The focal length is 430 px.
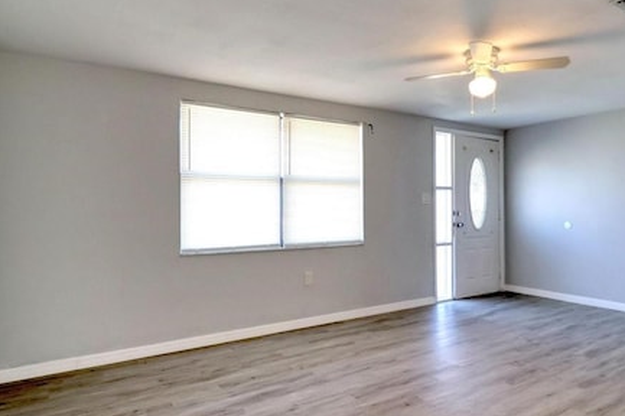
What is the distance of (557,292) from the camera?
5.74 metres

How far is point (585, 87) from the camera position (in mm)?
4099

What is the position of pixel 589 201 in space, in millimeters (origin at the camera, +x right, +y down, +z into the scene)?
(3493, -82, 5379)

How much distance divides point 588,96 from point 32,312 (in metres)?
5.44

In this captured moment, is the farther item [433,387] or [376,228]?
[376,228]

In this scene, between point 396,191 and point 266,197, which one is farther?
point 396,191

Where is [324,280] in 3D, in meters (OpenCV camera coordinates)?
(0.13, 0.78, 4.65)

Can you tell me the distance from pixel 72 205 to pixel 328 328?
261 centimetres

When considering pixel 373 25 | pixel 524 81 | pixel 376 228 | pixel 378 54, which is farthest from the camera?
pixel 376 228

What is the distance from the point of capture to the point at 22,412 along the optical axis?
106 inches

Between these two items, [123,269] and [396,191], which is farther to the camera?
[396,191]

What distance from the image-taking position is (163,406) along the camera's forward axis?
2767mm

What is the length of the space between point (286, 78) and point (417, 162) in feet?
7.44

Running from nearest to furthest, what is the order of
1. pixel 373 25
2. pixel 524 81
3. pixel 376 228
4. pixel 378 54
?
pixel 373 25, pixel 378 54, pixel 524 81, pixel 376 228

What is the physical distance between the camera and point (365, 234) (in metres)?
4.97

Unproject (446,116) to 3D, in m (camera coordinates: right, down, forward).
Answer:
(1.71, -1.17, 5.46)

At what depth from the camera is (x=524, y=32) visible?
2.78m

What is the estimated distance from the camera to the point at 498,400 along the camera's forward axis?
2773mm

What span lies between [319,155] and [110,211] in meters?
2.15

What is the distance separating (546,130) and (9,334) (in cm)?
632

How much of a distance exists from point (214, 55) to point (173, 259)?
1.74 m

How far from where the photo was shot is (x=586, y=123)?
539 cm

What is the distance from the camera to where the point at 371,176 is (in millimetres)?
5028
